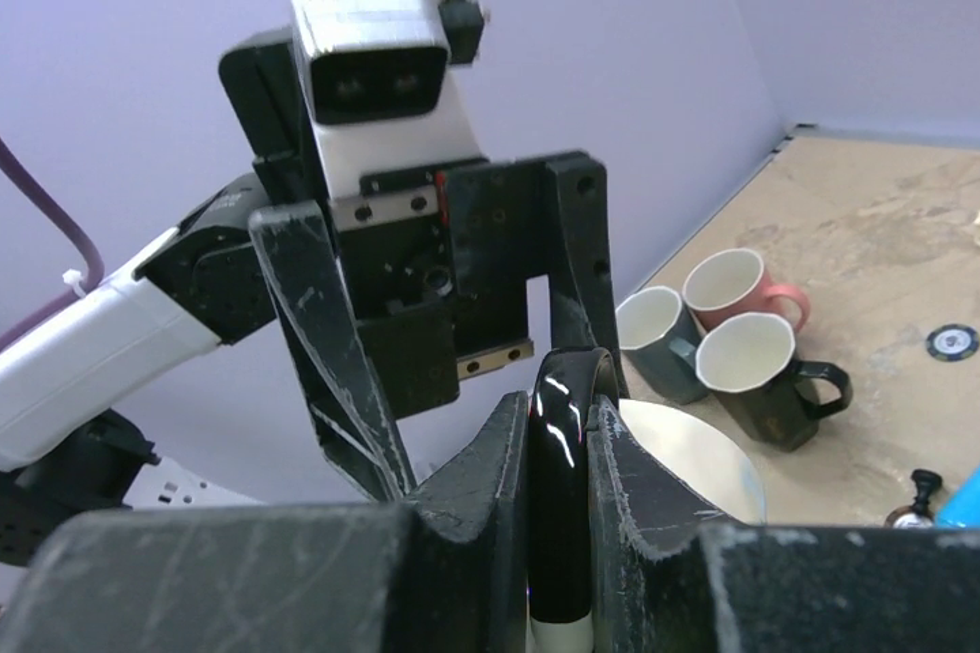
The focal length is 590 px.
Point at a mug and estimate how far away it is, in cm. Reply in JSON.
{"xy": [732, 289], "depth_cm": 59.0}
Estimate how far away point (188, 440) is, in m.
0.681
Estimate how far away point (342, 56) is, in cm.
16.5
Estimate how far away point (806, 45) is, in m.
0.766
